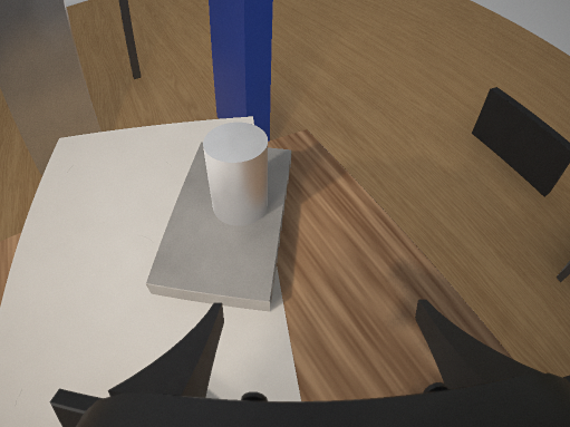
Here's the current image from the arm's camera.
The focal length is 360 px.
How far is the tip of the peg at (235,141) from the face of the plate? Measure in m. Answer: about 0.056 m
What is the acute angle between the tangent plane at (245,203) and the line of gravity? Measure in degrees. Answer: about 0 deg
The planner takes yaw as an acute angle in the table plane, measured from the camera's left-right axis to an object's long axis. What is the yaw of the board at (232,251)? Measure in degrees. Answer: about 84 deg
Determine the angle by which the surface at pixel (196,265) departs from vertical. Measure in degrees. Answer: about 90 deg
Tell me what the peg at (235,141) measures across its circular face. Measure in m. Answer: about 0.039 m
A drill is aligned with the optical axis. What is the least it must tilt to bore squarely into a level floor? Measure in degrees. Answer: about 40 deg
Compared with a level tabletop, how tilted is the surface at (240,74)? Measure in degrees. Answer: about 90 deg
